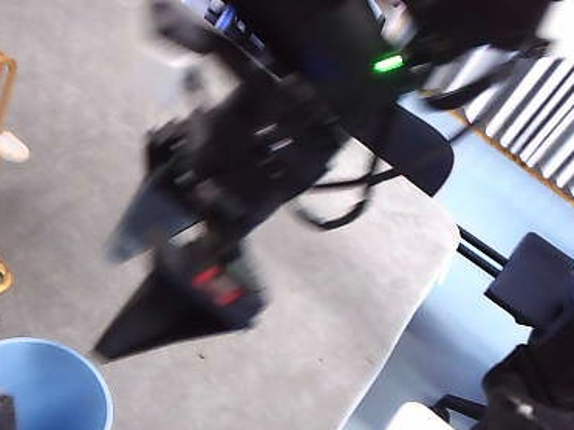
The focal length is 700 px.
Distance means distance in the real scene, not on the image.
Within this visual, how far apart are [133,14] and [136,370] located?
1.913ft

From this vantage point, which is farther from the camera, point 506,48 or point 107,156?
point 107,156

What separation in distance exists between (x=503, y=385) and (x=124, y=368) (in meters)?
0.302

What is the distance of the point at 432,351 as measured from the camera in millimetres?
2056

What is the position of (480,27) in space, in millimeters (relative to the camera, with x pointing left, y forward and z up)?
(-81, 307, 78)

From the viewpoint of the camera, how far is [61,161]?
670 millimetres

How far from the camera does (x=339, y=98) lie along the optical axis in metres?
0.317

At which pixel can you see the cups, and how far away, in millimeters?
[33,419], 411 millimeters

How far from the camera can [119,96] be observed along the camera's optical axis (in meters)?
0.800

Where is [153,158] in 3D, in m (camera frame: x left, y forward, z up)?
(0.068, 0.361, 0.029)

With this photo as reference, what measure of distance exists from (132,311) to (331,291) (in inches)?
15.59

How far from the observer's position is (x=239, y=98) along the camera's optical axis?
12.62 inches

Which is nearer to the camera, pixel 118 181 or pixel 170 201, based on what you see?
pixel 170 201

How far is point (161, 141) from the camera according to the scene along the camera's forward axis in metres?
0.361

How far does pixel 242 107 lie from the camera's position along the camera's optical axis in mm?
319

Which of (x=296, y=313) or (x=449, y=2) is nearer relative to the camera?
(x=449, y=2)

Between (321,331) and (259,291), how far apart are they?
324mm

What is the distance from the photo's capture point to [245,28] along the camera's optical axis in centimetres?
30.7
